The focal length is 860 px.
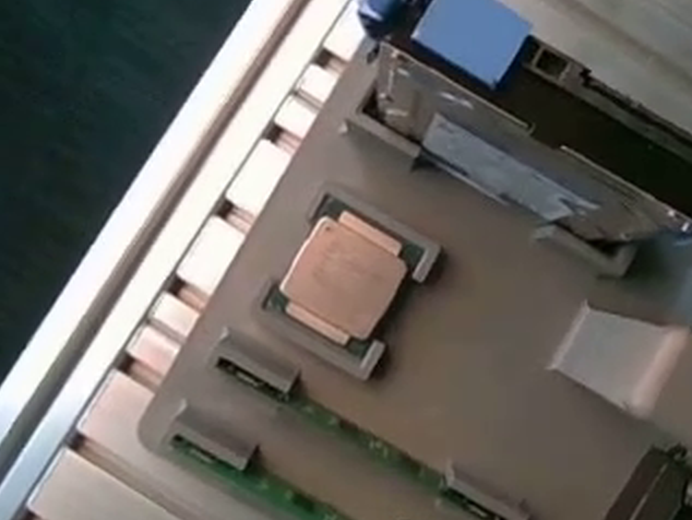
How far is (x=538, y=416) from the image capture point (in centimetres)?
37.1

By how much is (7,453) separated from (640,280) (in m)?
0.29

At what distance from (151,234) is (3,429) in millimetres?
106

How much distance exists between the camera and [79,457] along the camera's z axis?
0.39 metres

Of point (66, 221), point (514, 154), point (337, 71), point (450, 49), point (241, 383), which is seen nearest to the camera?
point (450, 49)

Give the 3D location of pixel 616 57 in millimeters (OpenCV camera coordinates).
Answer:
(123, -92, 380)

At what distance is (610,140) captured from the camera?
8.78 inches

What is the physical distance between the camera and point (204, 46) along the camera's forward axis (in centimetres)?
124.8

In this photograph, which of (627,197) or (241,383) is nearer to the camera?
(627,197)

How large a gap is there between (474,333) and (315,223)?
8.3cm

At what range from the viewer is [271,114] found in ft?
1.26

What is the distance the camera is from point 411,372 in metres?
0.37

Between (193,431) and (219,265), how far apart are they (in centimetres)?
7.3

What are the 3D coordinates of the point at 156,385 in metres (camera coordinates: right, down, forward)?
(-0.084, 0.056, 0.393)

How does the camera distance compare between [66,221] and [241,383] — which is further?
[66,221]

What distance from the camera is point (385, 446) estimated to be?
366 millimetres

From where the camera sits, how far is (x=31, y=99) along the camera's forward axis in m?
1.26

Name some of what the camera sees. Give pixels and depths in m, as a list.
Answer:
- CPU (348, 276): 0.360 m
- ram (332, 499): 0.376 m
- hard drive (555, 125): 0.224 m
- gray holder (476, 341): 0.372 m
